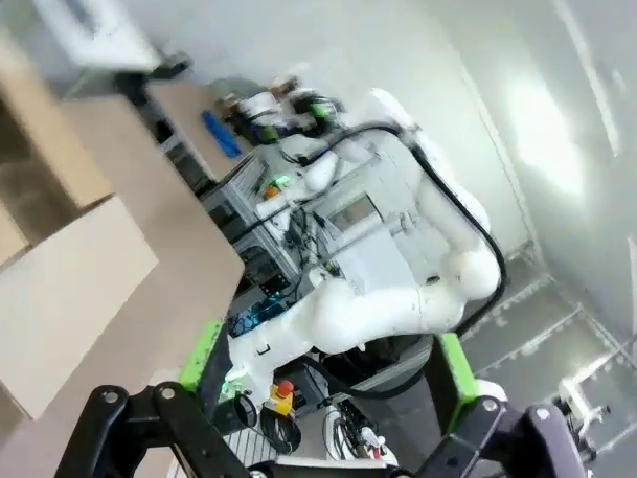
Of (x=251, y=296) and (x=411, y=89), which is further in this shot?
(x=411, y=89)

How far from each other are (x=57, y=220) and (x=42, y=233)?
4.6cm

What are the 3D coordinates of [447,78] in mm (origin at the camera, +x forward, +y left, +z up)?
(2983, -1123, 1392)

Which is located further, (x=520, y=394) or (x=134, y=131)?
(x=520, y=394)

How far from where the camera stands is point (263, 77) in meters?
2.98

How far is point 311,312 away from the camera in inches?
33.95

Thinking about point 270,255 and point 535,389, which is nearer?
point 270,255

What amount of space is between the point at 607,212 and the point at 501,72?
48.44 inches

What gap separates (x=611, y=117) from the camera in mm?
1476

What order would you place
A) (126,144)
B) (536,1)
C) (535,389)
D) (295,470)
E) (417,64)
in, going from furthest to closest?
1. (417,64)
2. (535,389)
3. (536,1)
4. (126,144)
5. (295,470)

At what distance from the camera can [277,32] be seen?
111.86 inches

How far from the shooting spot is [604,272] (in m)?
2.27

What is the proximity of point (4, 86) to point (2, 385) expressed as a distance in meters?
0.37

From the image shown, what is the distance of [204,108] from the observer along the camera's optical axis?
2059mm

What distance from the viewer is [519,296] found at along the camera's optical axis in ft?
10.89

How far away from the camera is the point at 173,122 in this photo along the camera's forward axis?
5.138 ft

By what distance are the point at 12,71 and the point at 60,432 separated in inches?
19.04

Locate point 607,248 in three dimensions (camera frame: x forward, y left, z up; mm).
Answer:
(2102, -2005, -63)

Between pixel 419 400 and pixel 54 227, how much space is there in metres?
3.67

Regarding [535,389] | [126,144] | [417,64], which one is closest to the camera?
[126,144]

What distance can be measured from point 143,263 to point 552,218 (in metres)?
3.19

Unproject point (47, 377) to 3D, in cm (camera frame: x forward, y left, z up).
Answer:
(27.1, 24.9, -12.7)

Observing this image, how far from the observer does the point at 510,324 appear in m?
3.09
